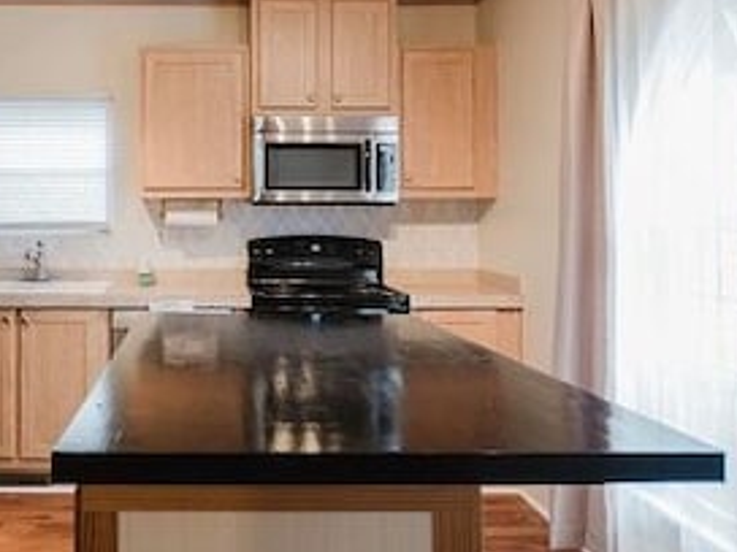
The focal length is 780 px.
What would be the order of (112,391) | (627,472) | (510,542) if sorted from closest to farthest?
(627,472), (112,391), (510,542)

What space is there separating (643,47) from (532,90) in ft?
3.46

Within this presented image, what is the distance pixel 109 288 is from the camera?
12.8ft

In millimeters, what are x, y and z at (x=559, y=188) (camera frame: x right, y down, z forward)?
(737, -372, 3406)

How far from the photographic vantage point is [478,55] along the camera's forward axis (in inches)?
167

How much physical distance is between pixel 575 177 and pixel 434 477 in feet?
7.61

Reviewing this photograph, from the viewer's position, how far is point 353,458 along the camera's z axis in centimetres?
96

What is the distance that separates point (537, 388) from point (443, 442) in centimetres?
41

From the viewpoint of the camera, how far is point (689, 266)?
265 centimetres

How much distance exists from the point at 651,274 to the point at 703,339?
0.31 metres

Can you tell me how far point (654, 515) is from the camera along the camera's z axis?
2869 mm

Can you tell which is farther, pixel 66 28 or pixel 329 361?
pixel 66 28

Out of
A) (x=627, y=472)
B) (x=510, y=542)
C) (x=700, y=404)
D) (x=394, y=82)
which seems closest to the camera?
(x=627, y=472)

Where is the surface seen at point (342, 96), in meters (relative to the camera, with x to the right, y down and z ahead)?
(-0.15, -0.93, 3.98)

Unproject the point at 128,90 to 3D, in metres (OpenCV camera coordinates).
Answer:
(-1.32, -1.02, 4.04)

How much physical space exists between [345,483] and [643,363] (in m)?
2.10

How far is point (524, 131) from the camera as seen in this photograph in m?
3.95

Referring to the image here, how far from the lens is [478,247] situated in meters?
4.57

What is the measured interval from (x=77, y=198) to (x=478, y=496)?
3450mm

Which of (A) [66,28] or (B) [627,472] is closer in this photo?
(B) [627,472]

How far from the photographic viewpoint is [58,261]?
404cm

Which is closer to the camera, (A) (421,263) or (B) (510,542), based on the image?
(B) (510,542)

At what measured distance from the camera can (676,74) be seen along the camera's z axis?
8.76 ft
